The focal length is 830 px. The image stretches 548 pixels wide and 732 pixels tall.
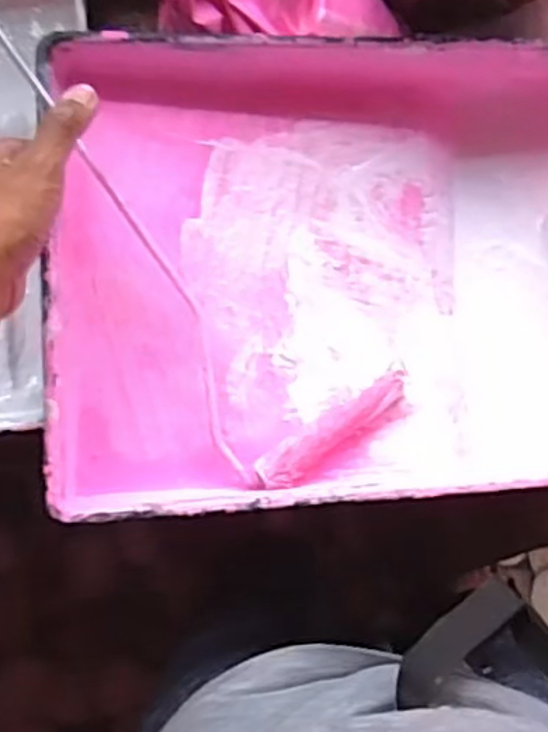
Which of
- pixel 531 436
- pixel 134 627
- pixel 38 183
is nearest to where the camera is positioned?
pixel 38 183

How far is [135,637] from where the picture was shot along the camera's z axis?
4.250 feet

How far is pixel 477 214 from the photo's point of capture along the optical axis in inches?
21.93

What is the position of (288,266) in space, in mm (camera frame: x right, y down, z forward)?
(10, -64, 525)

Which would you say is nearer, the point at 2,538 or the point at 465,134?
the point at 465,134

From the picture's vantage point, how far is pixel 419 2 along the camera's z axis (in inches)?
21.39

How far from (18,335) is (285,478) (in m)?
0.197

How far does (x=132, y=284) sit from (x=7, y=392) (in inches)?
4.20

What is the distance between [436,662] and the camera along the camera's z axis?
0.404m

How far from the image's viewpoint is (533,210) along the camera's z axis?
555 mm

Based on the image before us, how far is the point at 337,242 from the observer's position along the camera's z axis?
52.9cm

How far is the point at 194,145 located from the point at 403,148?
0.139m

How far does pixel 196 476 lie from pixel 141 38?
25.9 cm

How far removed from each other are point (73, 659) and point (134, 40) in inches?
41.85

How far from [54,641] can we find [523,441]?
991 millimetres

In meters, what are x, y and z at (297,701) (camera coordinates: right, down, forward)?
(0.014, 0.184, 0.465)

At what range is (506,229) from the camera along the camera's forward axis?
0.556 m

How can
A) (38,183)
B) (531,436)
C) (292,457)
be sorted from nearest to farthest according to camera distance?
(38,183) → (292,457) → (531,436)

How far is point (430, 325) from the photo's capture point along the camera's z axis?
0.536 meters

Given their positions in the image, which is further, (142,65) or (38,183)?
(142,65)

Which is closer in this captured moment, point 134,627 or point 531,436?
point 531,436

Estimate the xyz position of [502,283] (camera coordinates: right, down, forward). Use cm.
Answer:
(15.6, -5.7, 55.1)

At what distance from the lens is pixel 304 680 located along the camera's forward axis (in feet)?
1.663
